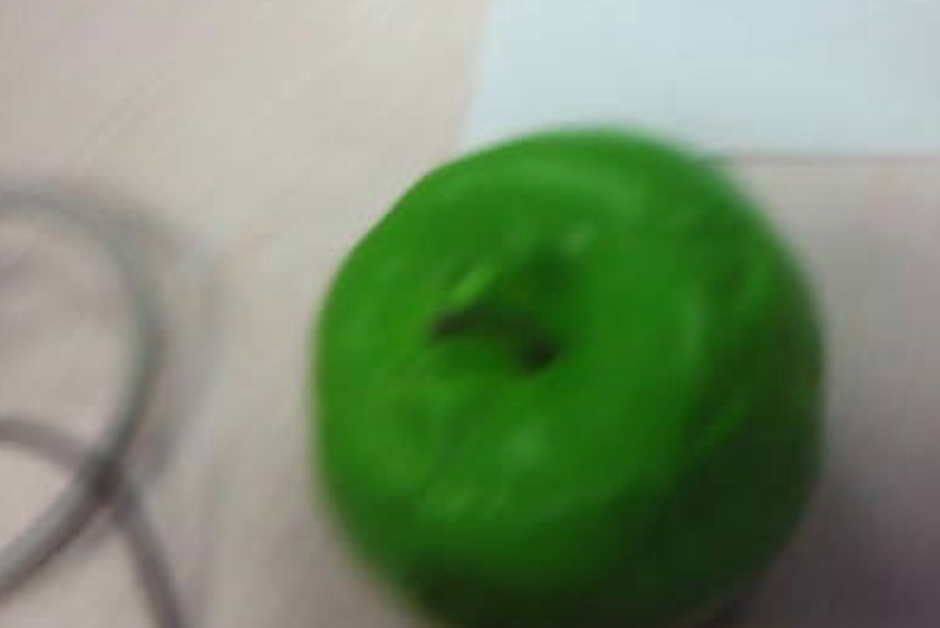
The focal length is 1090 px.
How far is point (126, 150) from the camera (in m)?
0.265
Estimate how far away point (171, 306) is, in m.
0.243
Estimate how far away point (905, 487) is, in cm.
19.8
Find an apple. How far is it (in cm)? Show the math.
Position in the image: (568, 342)
Edge pixels: (313, 390), (820, 390)
Apparent span = 820 − 313 = 507 px
True span ≈ 7.4 cm
Depth = focal length × true span ÷ apparent span = 1090 × 7.4 ÷ 507 = 15.9 cm
